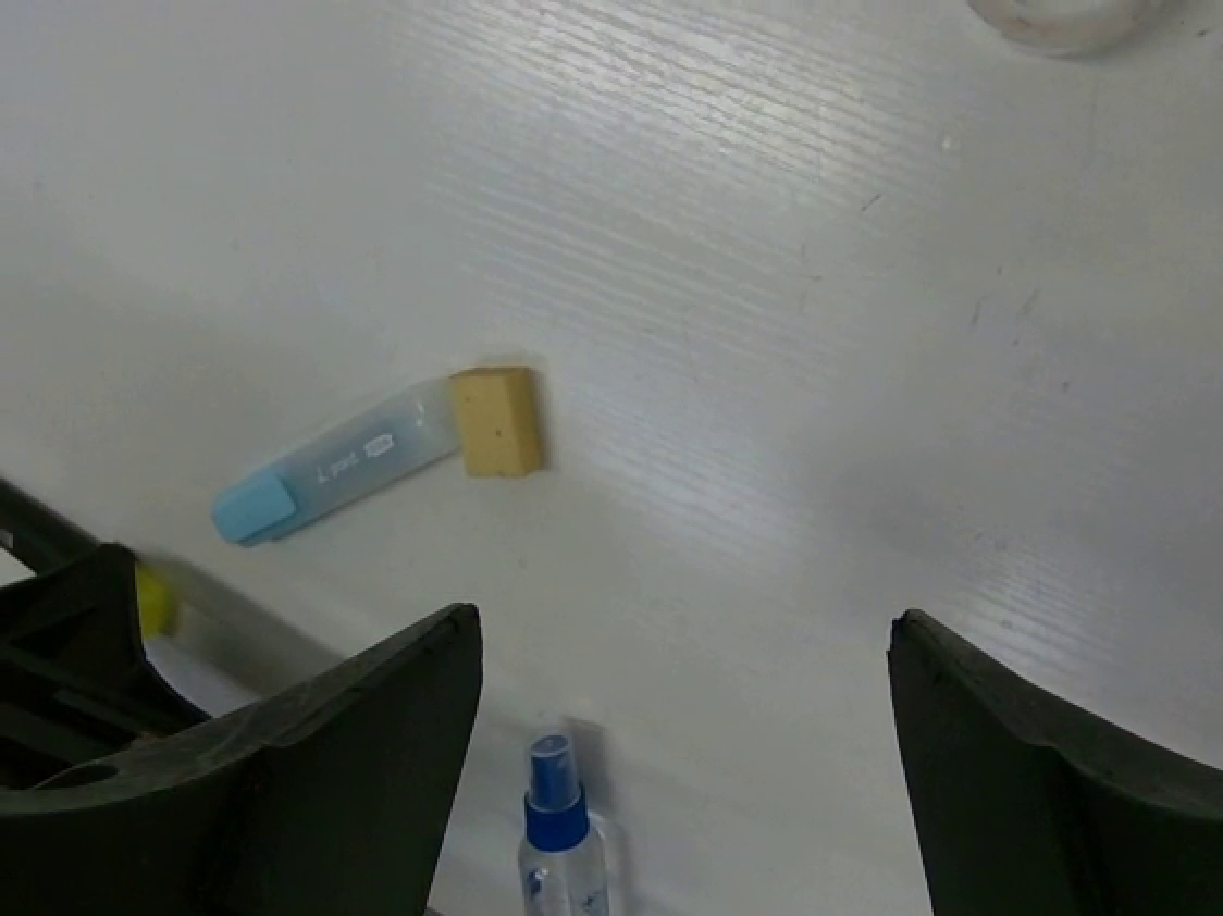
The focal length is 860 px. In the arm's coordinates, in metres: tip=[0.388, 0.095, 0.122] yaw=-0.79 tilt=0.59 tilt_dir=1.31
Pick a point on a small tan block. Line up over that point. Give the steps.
Small tan block: pixel (495, 403)
Spot straight below the gripper: (817, 456)
Gap right in the image ≈ -0.096 m
Gap up in the image ≈ 0.010 m
Image right, in the arm's axes = (cos(yaw), sin(yaw)) = (cos(-0.79), sin(-0.79)) = (0.704, -0.710)
Image up, in the arm's axes = (-sin(yaw), cos(yaw)) = (0.710, 0.704)
Move = gap right * image right + gap up * image up = -0.096 * (0.704, -0.710) + 0.010 * (0.710, 0.704) = (-0.060, 0.075) m
New position = tip + move = (0.388, 0.095) + (-0.060, 0.075) = (0.328, 0.170) m
Distance to move = sqrt((-0.060)^2 + 0.075^2) = 0.096 m
Already lined up (within 0.02 m)? 0.096 >= 0.02, so no
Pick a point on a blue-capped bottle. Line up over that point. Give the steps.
Blue-capped bottle: pixel (562, 849)
Spot straight below the gripper: (817, 456)
Gap right in the image ≈ -0.081 m
Gap up in the image ≈ -0.149 m
Image right, in the arm's axes = (cos(yaw), sin(yaw)) = (cos(-0.79), sin(-0.79)) = (0.704, -0.710)
Image up, in the arm's axes = (-sin(yaw), cos(yaw)) = (0.710, 0.704)
Move = gap right * image right + gap up * image up = -0.081 * (0.704, -0.710) + (-0.149) * (0.710, 0.704) = (-0.163, -0.047) m
New position = tip + move = (0.388, 0.095) + (-0.163, -0.047) = (0.225, 0.048) m
Distance to move = sqrt((-0.163)^2 + (-0.047)^2) = 0.170 m
Already lined up (within 0.02 m)? 0.170 >= 0.02, so no
